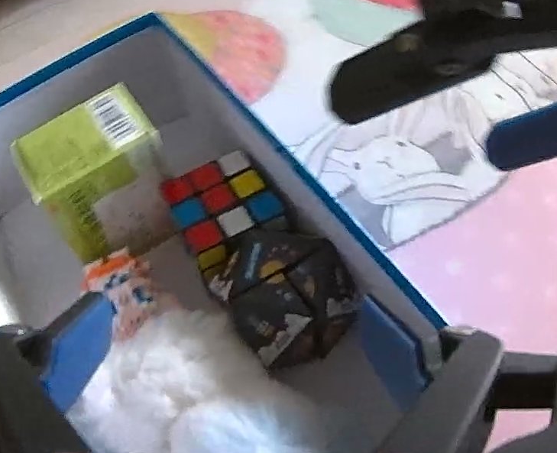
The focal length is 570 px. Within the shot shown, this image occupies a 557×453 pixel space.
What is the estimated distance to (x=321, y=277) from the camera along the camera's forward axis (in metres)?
0.30

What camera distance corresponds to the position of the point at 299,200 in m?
0.31

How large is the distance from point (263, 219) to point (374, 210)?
9.4 cm

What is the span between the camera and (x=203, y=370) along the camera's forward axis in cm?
27.3

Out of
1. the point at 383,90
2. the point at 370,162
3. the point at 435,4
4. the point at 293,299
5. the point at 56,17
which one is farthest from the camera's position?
the point at 56,17

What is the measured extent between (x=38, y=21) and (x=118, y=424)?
4.143 ft

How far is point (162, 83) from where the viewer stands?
382mm

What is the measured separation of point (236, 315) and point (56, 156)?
142 millimetres

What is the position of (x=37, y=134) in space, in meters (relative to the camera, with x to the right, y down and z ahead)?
(-0.151, -0.056, 0.333)

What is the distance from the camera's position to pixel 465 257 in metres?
0.35

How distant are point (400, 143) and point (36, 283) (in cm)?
27.5

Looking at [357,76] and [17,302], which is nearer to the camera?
[357,76]

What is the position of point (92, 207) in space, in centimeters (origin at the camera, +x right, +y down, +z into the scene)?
(-11.2, -1.0, 33.5)

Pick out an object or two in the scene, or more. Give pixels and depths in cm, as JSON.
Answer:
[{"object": "blue open box", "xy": [286, 157], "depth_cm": 29.7}, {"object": "dark space-print folding cube", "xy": [286, 302], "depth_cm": 29.8}, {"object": "green carton", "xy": [79, 165], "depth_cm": 31.6}, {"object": "colour cube", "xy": [225, 203], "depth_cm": 33.5}, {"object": "small orange-and-white pixel toy", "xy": [125, 295], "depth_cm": 33.6}]

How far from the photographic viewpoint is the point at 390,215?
37.7cm

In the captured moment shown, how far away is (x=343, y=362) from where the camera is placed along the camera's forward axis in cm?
32.0

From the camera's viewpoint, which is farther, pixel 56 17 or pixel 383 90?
pixel 56 17

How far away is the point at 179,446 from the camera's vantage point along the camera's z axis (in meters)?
0.24
